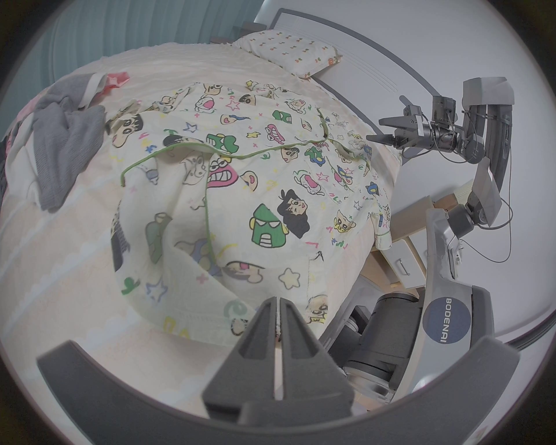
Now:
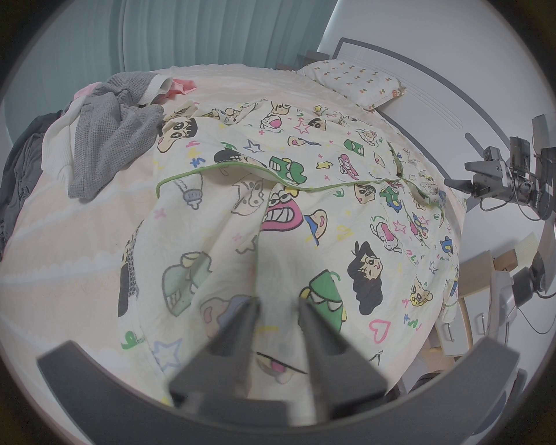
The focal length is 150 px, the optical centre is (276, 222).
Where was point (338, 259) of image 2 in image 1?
[269, 203]
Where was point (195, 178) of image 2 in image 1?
[152, 160]
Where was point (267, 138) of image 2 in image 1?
[202, 119]
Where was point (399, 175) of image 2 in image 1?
[325, 136]
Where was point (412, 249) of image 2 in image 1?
[335, 192]
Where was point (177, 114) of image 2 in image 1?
[123, 112]
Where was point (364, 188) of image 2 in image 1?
[290, 150]
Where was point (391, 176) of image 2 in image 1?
[317, 138]
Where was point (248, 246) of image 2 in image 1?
[199, 204]
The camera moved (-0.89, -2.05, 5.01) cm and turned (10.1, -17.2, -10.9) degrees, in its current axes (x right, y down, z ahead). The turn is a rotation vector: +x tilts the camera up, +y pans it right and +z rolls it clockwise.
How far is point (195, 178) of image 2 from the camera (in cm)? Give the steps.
In image 1: (152, 160)
Lens distortion: too large to triangulate
Depth: about 10.3 cm
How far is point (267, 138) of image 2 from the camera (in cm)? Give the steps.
In image 1: (202, 119)
Lens distortion: too large to triangulate
Depth: about 18.9 cm
